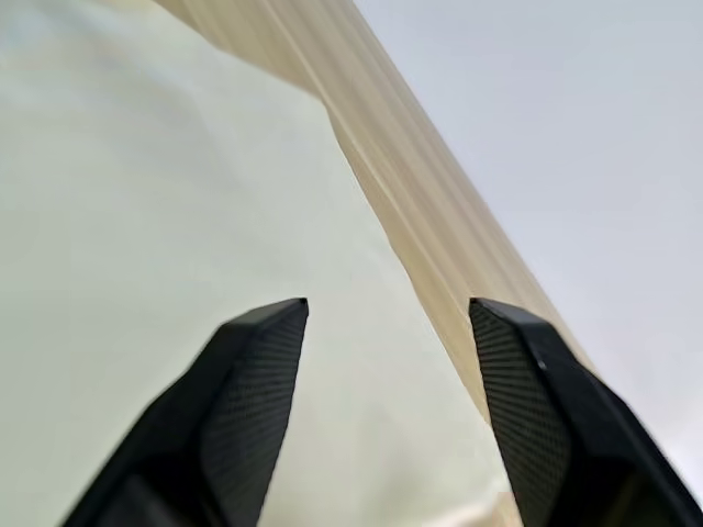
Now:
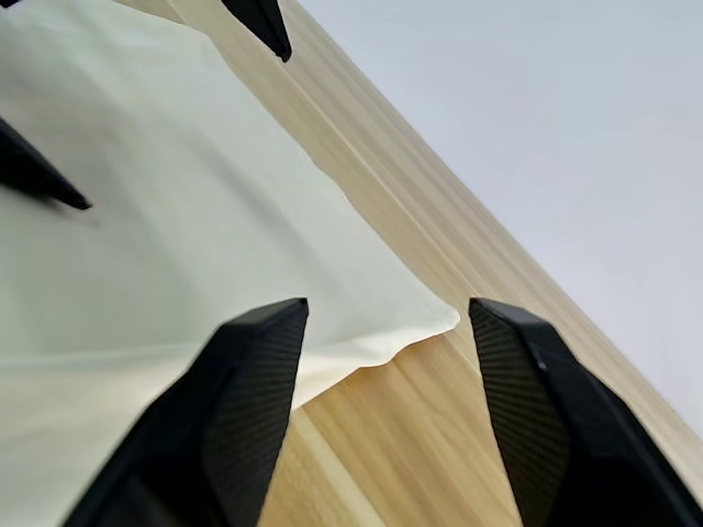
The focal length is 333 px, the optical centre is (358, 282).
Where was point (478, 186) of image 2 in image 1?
[481, 174]
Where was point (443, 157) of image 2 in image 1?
[447, 134]
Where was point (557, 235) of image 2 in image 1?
[558, 243]
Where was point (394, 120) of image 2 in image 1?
[397, 79]
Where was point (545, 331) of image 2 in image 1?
on the gripper
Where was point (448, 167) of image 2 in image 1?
[451, 146]
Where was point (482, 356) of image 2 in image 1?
on the gripper
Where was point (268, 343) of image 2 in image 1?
on the gripper
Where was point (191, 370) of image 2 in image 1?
on the gripper
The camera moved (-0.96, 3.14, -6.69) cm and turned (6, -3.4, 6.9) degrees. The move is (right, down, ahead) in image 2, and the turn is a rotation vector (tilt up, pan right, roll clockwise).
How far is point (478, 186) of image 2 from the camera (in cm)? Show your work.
In image 1: (481, 174)
Lens distortion: small
With the camera's turn undone = (481, 174) rotated by (-6, 3.4, -6.9) degrees = (488, 194)
Shift in x = 488 - 478 = 10 px
Pixels from centre = 488 - 358 = 130 px
Depth = (focal length * move right - pixels from centre * move ahead) / shift = (333 * (-0.96) - 130 * (-6.69)) / 10 = (-319.68 - (-869.7)) / 10 = 550.02 / 10 = 55.0 cm
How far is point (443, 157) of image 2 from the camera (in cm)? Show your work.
In image 1: (447, 134)
Lens distortion: small
With the camera's turn undone = (447, 134) rotated by (-6, 3.4, -6.9) degrees = (448, 162)
Shift in x = 448 - 443 = 5 px, too small to triangulate
Estimated depth: about 55.6 cm
